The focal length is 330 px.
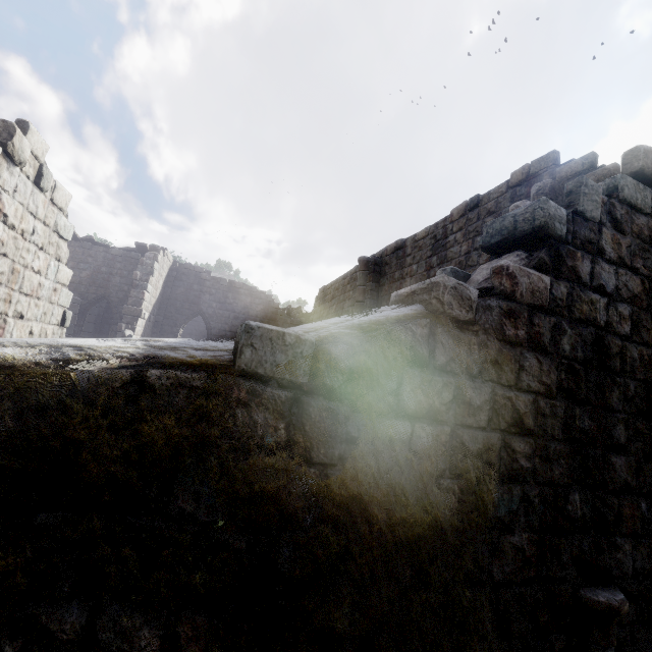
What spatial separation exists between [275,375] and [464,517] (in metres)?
1.97

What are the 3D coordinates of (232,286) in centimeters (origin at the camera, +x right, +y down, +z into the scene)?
(-613, -258, 2145)

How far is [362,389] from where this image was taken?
8.19ft

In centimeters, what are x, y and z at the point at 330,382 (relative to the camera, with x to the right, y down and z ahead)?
(3, 42, 243)

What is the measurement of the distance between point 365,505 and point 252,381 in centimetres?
124

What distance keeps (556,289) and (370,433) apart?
2554 millimetres

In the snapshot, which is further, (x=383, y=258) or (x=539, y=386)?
(x=383, y=258)

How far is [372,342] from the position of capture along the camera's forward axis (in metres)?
2.57

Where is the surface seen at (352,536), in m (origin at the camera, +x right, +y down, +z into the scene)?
(0.19, 1.51, 2.33)

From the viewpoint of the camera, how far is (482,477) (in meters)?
2.79

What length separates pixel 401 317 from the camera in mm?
2803

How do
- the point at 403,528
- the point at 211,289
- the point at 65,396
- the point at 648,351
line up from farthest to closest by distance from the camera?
the point at 211,289 > the point at 648,351 > the point at 403,528 > the point at 65,396

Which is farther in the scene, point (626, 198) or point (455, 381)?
point (626, 198)

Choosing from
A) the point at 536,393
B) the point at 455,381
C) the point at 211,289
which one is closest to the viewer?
the point at 455,381

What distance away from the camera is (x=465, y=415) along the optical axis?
2830 millimetres

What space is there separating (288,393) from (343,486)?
79 cm

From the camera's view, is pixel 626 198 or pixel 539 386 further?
pixel 626 198

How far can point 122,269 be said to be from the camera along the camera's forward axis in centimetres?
1931

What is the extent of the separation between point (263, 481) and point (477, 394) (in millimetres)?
1958

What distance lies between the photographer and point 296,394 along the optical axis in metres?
2.34

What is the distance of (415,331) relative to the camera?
9.02ft

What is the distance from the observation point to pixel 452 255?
9375 mm

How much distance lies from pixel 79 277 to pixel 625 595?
77.0 ft
